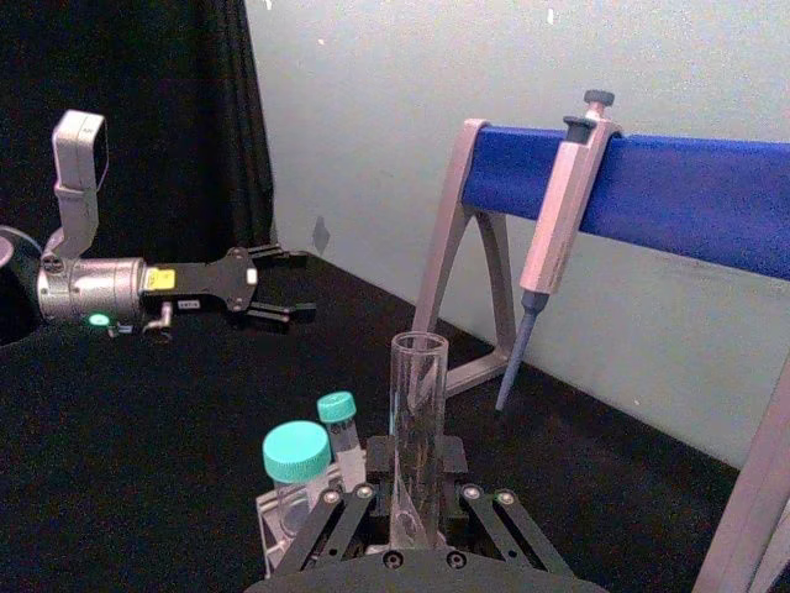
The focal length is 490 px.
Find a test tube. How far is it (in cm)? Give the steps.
Location: (417, 377)
Edges: (395, 439), (440, 441)
Span in the image = sqrt((440 - 395)^2 + (441 - 439)^2) = 45 px
Real span ≈ 1.3 cm
Depth = focal length * real span / span in the image = 490 * 1.3 / 45 = 14.2 cm
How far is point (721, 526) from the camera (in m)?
0.269
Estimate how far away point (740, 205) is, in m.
0.265
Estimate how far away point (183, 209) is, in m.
1.004
